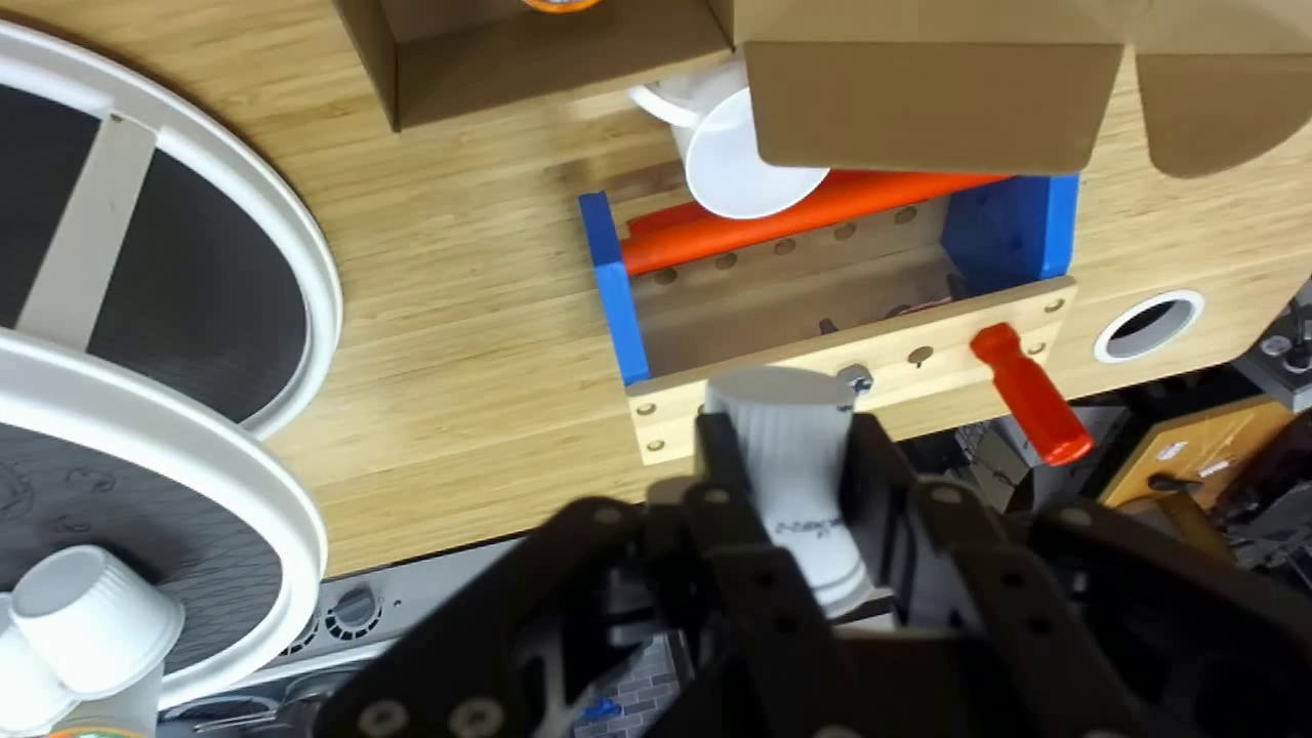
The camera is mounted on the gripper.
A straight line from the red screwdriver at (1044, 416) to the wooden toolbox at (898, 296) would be 14.1 centimetres long.
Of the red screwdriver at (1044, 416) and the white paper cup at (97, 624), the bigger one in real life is the red screwdriver.
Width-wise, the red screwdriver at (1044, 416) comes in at 2.5 centimetres.
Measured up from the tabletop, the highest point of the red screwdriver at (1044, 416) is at 20.3 centimetres.
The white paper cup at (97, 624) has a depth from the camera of 29.2 centimetres.
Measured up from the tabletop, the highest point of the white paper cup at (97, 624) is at 21.6 centimetres.
